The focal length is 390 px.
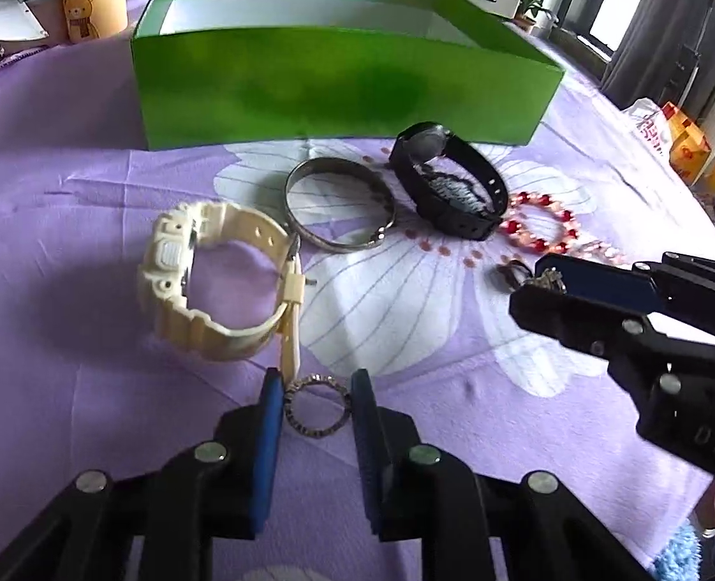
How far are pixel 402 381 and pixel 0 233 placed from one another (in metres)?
0.214

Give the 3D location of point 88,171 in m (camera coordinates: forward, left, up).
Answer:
(0.174, 0.148, 0.067)

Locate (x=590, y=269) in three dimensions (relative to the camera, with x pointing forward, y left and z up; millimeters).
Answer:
(142, -97, 8)

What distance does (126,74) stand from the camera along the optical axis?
23.5 centimetres

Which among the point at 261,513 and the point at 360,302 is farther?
the point at 360,302

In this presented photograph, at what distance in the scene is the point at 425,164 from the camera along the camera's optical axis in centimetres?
23.4

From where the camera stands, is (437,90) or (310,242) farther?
(437,90)

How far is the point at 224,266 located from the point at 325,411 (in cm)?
7.6

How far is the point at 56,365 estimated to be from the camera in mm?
119

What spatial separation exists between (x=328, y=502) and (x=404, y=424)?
1.98 inches

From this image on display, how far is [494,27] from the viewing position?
0.269m

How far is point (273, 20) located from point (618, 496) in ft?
1.471

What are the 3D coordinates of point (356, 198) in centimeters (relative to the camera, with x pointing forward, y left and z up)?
(20.3, 0.0, 4.9)

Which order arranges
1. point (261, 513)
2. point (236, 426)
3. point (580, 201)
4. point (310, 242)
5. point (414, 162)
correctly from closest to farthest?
point (261, 513) < point (236, 426) < point (310, 242) < point (414, 162) < point (580, 201)

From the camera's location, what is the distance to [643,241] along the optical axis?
255mm

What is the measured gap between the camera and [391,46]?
0.592 ft

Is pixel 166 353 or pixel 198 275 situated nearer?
pixel 166 353

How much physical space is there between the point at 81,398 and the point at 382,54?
0.709ft

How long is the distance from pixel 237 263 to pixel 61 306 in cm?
8.2

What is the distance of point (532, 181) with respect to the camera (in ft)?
0.832

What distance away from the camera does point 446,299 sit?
18.0cm

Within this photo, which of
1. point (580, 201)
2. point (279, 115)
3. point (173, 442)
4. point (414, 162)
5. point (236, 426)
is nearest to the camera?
point (236, 426)

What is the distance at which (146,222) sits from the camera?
16.5cm
